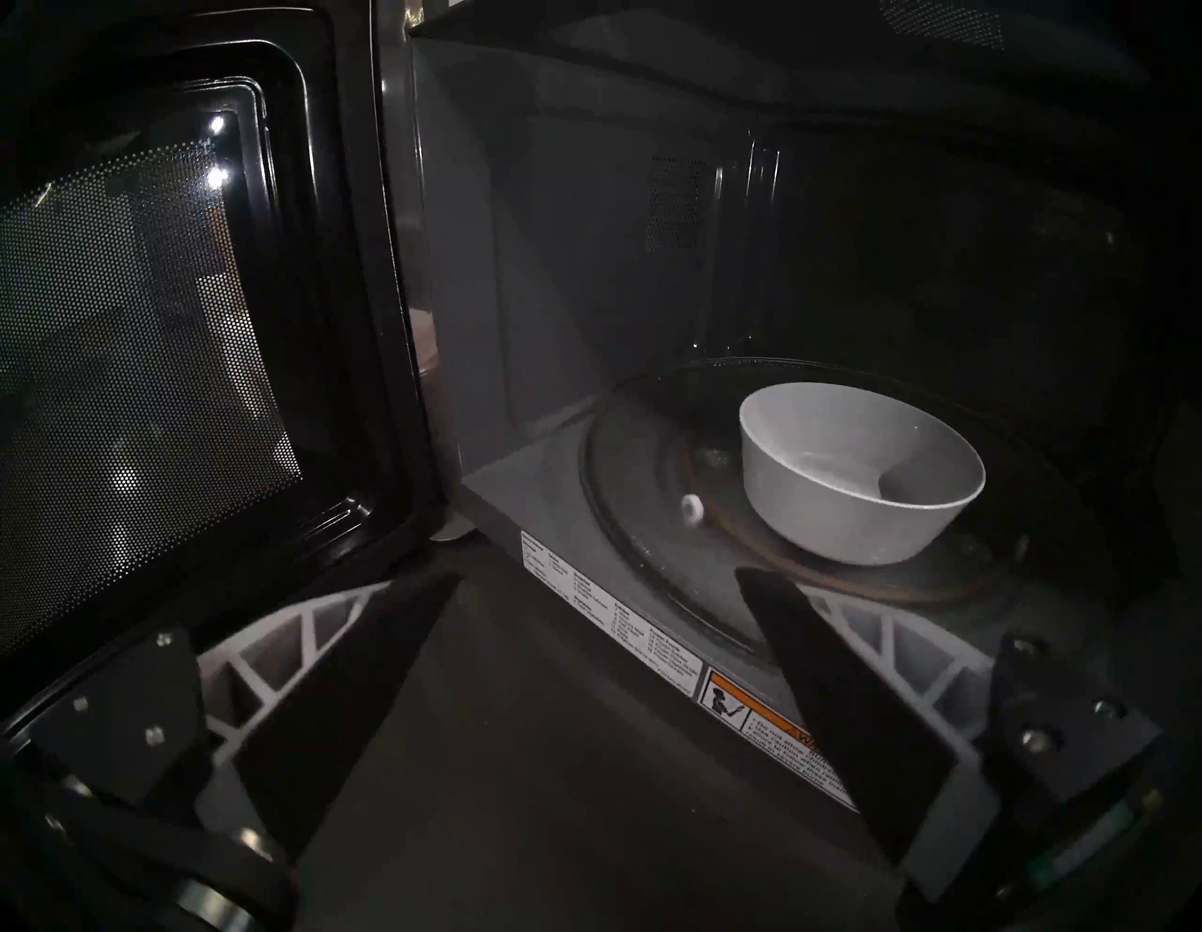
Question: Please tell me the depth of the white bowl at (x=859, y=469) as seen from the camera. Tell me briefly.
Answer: 26.1 cm from the camera.

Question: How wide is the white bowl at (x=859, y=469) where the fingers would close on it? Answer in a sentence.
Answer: It's about 9.7 cm across.

